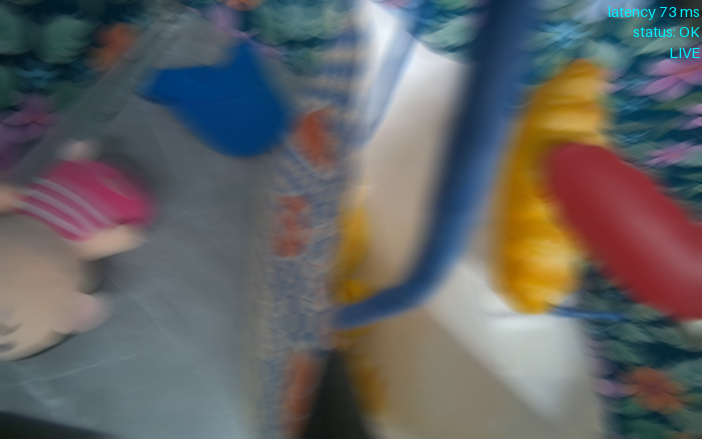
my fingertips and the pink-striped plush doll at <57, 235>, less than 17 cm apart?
no

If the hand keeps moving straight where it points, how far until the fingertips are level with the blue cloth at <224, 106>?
34.1 cm

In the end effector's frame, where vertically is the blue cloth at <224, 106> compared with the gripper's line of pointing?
up 6.6 cm

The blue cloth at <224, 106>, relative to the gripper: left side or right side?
left

